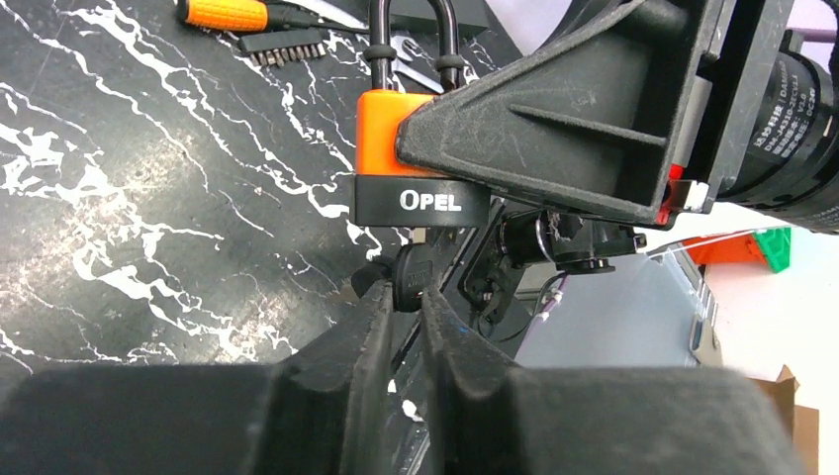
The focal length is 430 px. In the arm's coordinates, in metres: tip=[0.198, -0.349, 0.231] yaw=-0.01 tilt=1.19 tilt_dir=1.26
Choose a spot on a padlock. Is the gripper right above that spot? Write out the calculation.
Padlock: pixel (406, 197)
Going straight down, the gripper lands at: (404, 292)
Gap right in the picture: about -0.014 m
Gap up in the picture: about 0.027 m
Picture right, in the arm's axes = (cos(yaw), sin(yaw)) = (cos(-0.01), sin(-0.01)) = (1.000, -0.010)
Picture up, in the arm's axes = (-sin(yaw), cos(yaw)) = (0.010, 1.000)
Move = gap right * picture right + gap up * picture up = -0.014 * (1.000, -0.010) + 0.027 * (0.010, 1.000) = (-0.014, 0.027) m
Goal = tip + move = (0.198, -0.349) + (-0.014, 0.027) = (0.184, -0.322) m
Length of the move = sqrt((-0.014)^2 + 0.027^2) = 0.030 m
Lined up (within 0.02 m)? 0.030 >= 0.02, so no
